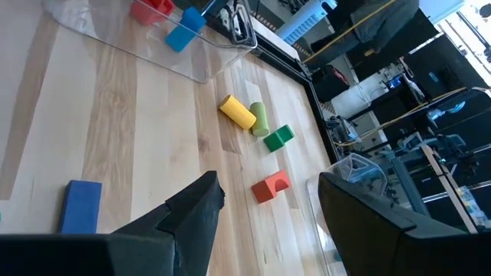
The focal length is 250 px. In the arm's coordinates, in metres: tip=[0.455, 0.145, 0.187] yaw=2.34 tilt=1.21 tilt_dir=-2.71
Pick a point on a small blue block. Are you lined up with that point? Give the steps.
Small blue block: pixel (79, 217)
Where the gripper would land if lowered straight down: (118, 265)
Offset right in the picture ≈ -0.046 m
Offset up in the picture ≈ 0.025 m
Picture right, in the arm's axes = (cos(yaw), sin(yaw)) = (cos(2.34), sin(2.34)) = (-0.696, 0.718)
Picture up, in the arm's axes = (-sin(yaw), cos(yaw)) = (-0.718, -0.696)
Move = offset right × picture right + offset up × picture up = -0.046 × (-0.696, 0.718) + 0.025 × (-0.718, -0.696) = (0.014, -0.050) m
Target = tip + move = (0.455, 0.145) + (0.014, -0.050) = (0.469, 0.095) m
Distance to move = √(0.014² + (-0.050)²) = 0.052 m
Lined up (within 0.02 m)? 0.052 ≥ 0.02, so no
